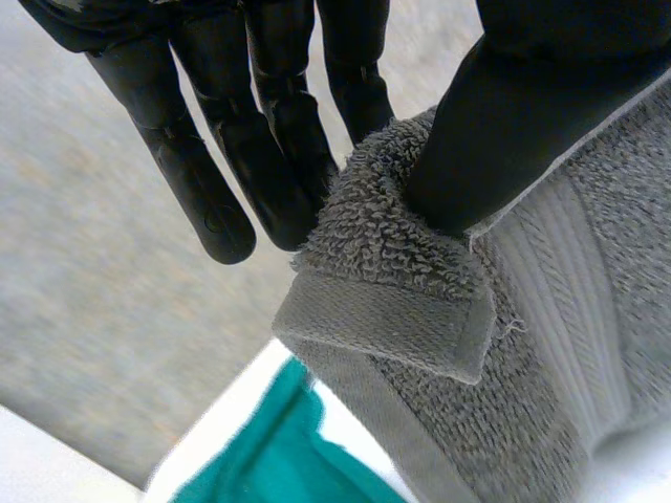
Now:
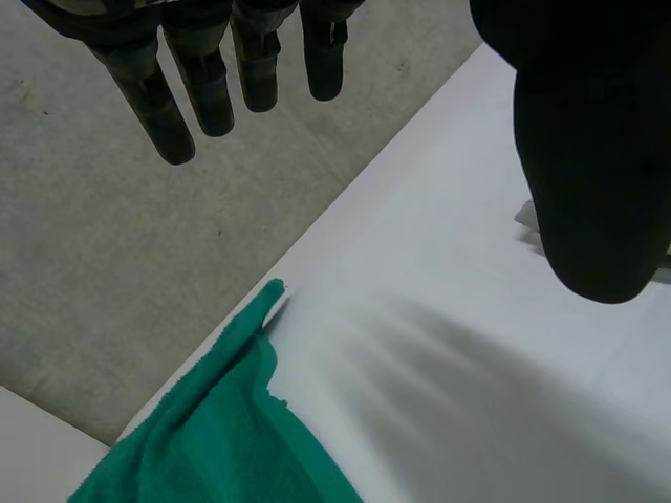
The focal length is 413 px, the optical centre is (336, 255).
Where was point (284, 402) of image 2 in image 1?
[342, 447]
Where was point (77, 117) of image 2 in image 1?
[126, 180]
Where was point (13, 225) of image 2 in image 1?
[63, 278]
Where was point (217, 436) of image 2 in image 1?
[289, 479]
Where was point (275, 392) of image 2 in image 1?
[328, 437]
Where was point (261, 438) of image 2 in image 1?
[331, 480]
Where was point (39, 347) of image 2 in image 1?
[79, 393]
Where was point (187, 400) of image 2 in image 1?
[253, 446]
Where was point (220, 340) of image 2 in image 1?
[273, 389]
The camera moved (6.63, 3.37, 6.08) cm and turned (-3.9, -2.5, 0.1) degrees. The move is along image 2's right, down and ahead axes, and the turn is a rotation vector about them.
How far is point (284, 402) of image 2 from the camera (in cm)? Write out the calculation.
In image 1: (342, 447)
Lens distortion: small
Without the rotation = (342, 447) rotated by (3.9, 2.5, -0.1) degrees = (360, 414)
Shift in x = 360 - 284 = 76 px
Pixels from centre = 360 - 336 = 24 px
Depth = (focal length · move right - pixels from centre · move ahead) / shift = (413 · 6.63 - 24 · 6.08) / 76 = (2738.19 - 145.92) / 76 = 2592.27 / 76 = 34.1 cm
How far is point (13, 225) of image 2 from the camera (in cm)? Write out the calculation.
In image 1: (63, 278)
Lens distortion: small
Without the rotation = (63, 278) rotated by (3.9, 2.5, -0.1) degrees = (89, 250)
Shift in x = 89 - 13 = 76 px
Pixels from centre = 89 - 336 = -247 px
Depth = (focal length · move right - pixels from centre · move ahead) / shift = (413 · 6.63 - (-247) · 6.08) / 76 = (2738.19 - (-1501.76)) / 76 = 4239.95 / 76 = 55.8 cm
